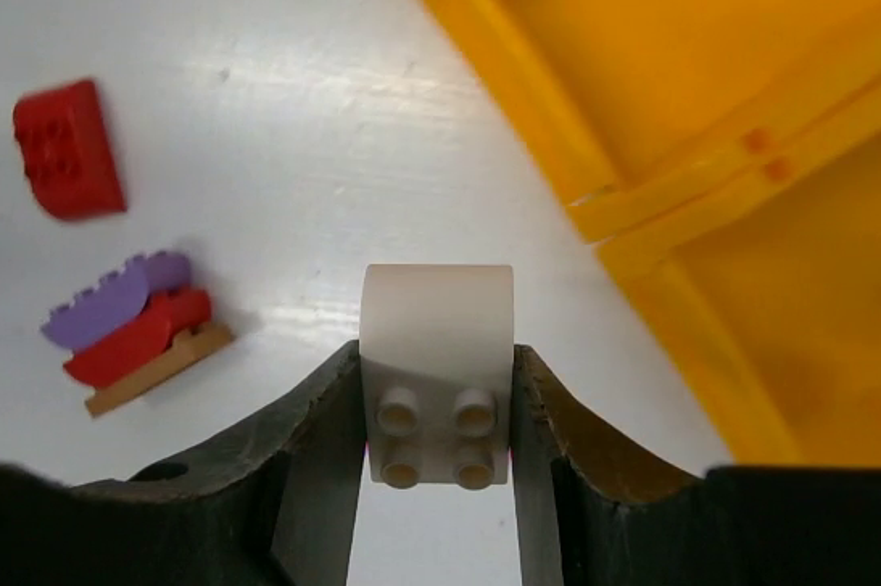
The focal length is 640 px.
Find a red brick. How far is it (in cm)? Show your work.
Pixel: (66, 147)
Endpoints: (50, 89), (82, 220)
Size in pixels = √((82 - 50)² + (220 - 89)²) = 135 px
Real size ≈ 5.9 cm
Distance = focal length · real size / size in pixels = 640 · 5.9 / 135 = 28.0 cm
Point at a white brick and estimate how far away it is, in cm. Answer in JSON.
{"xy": [435, 319], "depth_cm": 13.3}
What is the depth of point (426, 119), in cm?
26.3
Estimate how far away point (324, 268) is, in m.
0.28
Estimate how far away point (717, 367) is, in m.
0.22
